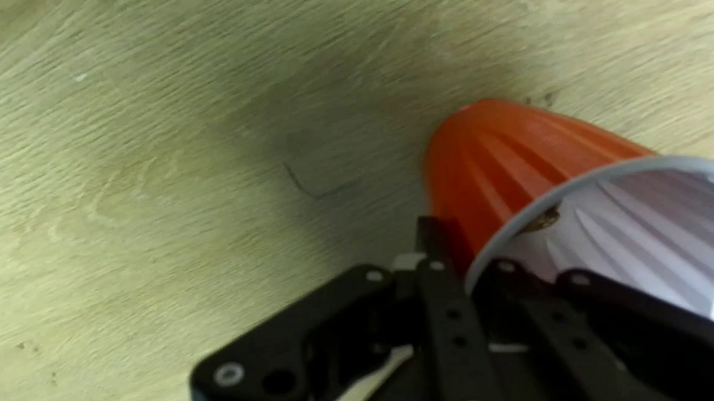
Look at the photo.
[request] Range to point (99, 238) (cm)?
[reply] Roughly 24.7 centimetres.
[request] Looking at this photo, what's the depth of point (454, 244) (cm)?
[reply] Around 14.3 centimetres.
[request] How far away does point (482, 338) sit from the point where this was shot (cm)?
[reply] 9.0 centimetres, roughly.
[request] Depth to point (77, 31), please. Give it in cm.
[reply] Somewhere near 19.4 centimetres.
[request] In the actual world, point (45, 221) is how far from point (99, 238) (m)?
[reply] ~0.028 metres
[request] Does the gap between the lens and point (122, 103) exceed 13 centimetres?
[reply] Yes
